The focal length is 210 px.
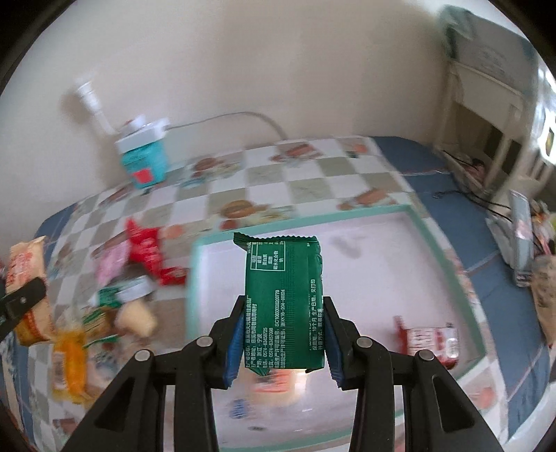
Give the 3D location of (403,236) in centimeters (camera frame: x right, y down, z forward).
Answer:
(17.1, -1.2, 26.4)

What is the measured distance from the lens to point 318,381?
0.558 ft

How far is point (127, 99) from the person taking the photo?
0.910 ft

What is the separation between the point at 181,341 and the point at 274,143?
409mm

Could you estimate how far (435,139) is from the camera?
0.451 metres

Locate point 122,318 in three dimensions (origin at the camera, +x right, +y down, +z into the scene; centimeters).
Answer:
(-17.5, 8.1, 17.7)

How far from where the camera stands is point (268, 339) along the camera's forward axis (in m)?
0.097

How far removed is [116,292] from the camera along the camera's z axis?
18.0 cm

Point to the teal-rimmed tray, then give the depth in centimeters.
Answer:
(422,228), 24.6 centimeters

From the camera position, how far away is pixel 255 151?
416 mm

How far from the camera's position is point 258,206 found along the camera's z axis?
12.50 inches

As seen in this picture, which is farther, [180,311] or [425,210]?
[425,210]

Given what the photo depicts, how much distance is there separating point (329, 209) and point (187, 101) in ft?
1.159

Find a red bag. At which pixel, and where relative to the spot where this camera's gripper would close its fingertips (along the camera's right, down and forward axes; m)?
[146,249], offset (-0.167, -0.032, 0.096)

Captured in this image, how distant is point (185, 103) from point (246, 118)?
0.135 meters

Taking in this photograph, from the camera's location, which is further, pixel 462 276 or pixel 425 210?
pixel 425 210

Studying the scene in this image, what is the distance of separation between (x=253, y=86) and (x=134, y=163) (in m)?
0.282

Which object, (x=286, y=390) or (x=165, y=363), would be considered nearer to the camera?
(x=165, y=363)

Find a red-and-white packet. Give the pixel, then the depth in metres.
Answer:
[429,342], 0.154 metres

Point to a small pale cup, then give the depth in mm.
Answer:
(134, 318), 184 mm

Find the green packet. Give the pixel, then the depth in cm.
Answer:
(283,299), 10.6 cm

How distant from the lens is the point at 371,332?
19.4cm

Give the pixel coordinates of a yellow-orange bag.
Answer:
(70,358)
